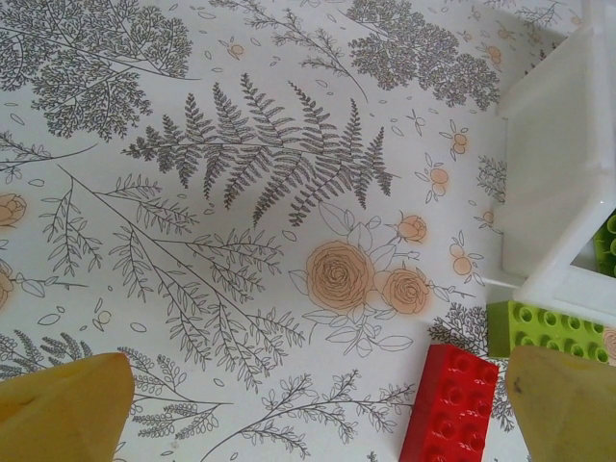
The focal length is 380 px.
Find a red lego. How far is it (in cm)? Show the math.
Pixel: (452, 409)
Edges: (416, 400), (488, 419)
Span in the image = sqrt((488 - 416)**2 + (419 - 400)**2) = 74 px
True span ~ 3.6 cm
Distance from the camera = focal length * true span / span in the image = 380 * 3.6 / 74 = 18.5 cm
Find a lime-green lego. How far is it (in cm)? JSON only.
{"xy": [516, 324], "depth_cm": 20.8}
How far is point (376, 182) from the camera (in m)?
0.237
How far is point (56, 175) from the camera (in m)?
0.195
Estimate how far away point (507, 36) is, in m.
0.309
